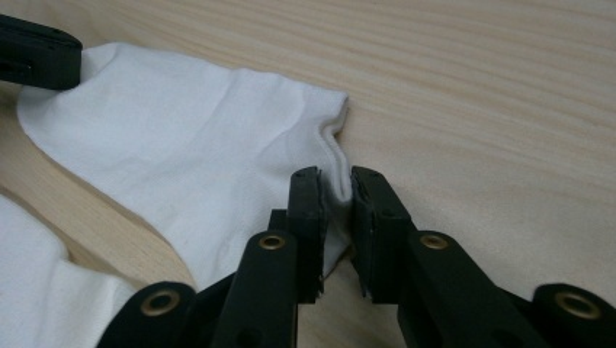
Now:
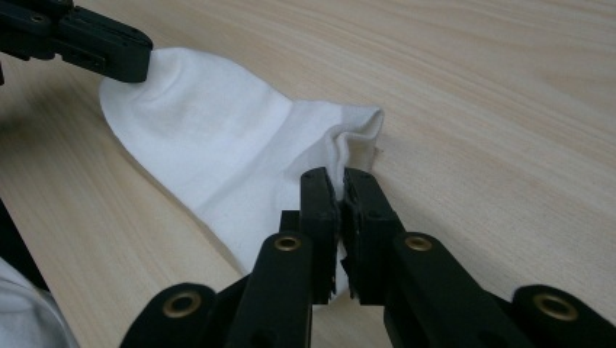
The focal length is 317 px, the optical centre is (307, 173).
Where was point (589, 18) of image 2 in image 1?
[443, 100]
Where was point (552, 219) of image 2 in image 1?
out of view
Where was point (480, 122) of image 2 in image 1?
hidden
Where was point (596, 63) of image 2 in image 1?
[452, 167]
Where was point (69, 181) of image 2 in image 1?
out of view
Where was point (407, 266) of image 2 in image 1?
on the gripper
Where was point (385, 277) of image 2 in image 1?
on the gripper
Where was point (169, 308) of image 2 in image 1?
on the gripper
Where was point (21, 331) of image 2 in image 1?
out of view
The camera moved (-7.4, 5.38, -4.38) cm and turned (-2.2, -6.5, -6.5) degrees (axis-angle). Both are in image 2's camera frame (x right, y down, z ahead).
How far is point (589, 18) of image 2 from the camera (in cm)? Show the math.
Match in image 1: (443, 100)
Lens distortion: small
Without the rotation = (443, 100) rotated by (2.2, 6.5, 6.5) degrees = (498, 101)
Parallax in x = 498 − 589 = -91 px
Pixels from centre = 498 − 307 = 191 px
Depth = (focal length × move right − pixels from centre × move ahead) / parallax = (317 × (-7.4) − 191 × (-4.38)) / (-91) = (-2345.8 − (-836.58)) / (-91) = -1509.22 / (-91) = 16.6 cm
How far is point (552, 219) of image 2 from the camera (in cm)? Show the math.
Match in image 1: out of view, so can't triangulate
Depth ≈ 12.6 cm
